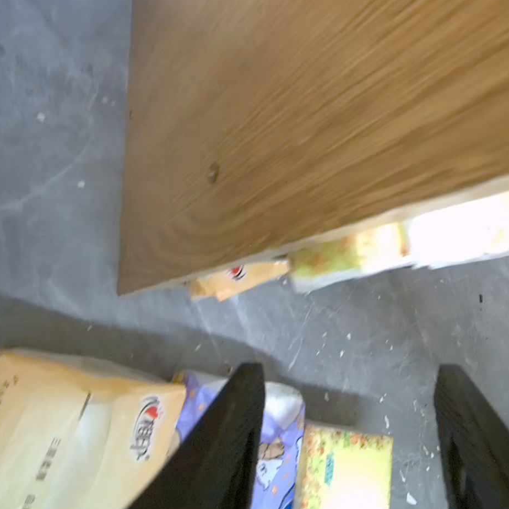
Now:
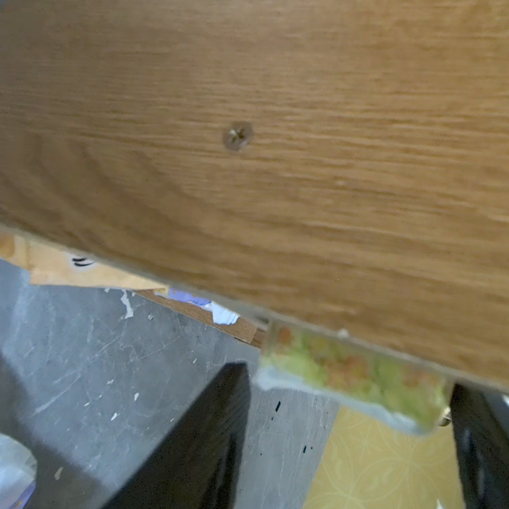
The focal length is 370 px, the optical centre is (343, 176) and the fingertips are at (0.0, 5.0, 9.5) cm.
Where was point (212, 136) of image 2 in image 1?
[206, 181]
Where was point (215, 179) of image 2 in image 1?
[213, 204]
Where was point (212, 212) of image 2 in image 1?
[219, 222]
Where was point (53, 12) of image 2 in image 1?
[138, 154]
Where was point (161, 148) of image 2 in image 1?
[193, 203]
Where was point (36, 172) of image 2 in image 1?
[166, 249]
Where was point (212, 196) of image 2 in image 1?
[215, 214]
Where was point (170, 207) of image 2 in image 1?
[206, 231]
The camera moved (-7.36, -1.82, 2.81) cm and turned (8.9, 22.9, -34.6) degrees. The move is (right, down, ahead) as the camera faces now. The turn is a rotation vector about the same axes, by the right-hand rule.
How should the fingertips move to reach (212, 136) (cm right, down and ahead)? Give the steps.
In image 1: (206, 181)
Lens distortion: small
Corrected for the turn = (206, 181) rotated by (-8.9, -22.9, 34.6) degrees = (18, 93)
Shift in x = 18 - 212 = -194 px
Pixels from centre = 18 - 343 = -325 px
Depth = (focal length · move right - pixels from centre · move ahead) / shift = (370 · (-7.36) - (-325) · 2.81) / (-194) = (-2723.2 - (-913.25)) / (-194) = -1809.95 / (-194) = 9.3 cm
Right of the camera = (x - centre x) · depth / focal length = (212 - 343) · 9.3 / 370 = -3.3 cm
Down from the camera = (y - centre y) · depth / focal length = (136 - 176) · 9.3 / 370 = -1.0 cm
Offset = (right, down, depth) - fingertips = (-3.3, -1.0, 9.3) - (0.0, 5.0, 9.5) = (-3.3, -6.0, -0.2) cm
Between the fingers? no
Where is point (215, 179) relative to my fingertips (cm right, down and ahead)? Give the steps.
In image 1: (213, 204)
Lens distortion: small
Corrected for the turn = (213, 204) rotated by (-8.9, -22.9, 34.6) degrees = (6, 121)
Shift in x = 6 - 215 = -209 px
Pixels from centre = 6 - 343 = -337 px
Depth = (focal length · move right - pixels from centre · move ahead) / shift = (370 · (-7.36) - (-337) · 2.81) / (-209) = (-2723.2 - (-946.97)) / (-209) = -1776.23 / (-209) = 8.5 cm
Right of the camera = (x - centre x) · depth / focal length = (215 - 343) · 8.5 / 370 = -2.9 cm
Down from the camera = (y - centre y) · depth / focal length = (179 - 176) · 8.5 / 370 = 0.1 cm
Offset = (right, down, depth) - fingertips = (-2.9, 0.1, 8.5) - (0.0, 5.0, 9.5) = (-2.9, -4.9, -1.0) cm
Between the fingers? no
